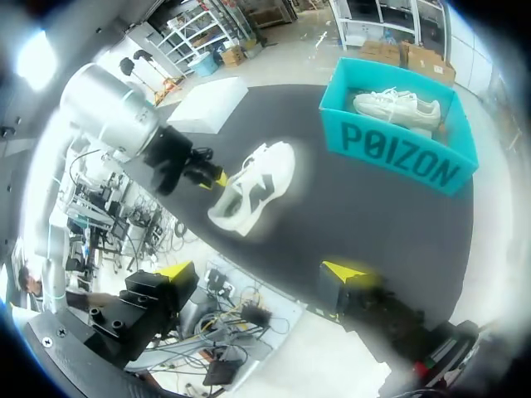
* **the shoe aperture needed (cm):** 11
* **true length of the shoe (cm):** 29
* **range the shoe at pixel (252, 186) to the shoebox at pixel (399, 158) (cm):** 37
